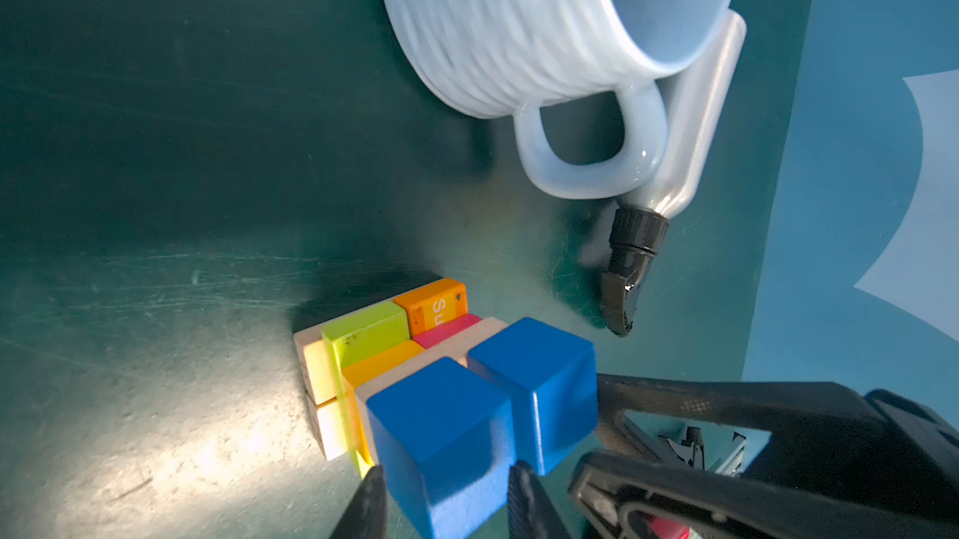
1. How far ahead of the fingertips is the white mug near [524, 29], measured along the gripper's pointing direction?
Roughly 6.4 cm
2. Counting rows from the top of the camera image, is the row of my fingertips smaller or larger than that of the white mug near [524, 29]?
Larger
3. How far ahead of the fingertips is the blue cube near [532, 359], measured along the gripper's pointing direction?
Roughly 3.6 cm
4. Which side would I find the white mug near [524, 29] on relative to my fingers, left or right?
Right
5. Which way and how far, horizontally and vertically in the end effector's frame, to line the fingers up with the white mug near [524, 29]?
Right by 2.4 cm and up by 9.4 cm
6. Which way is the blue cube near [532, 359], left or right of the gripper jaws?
Right
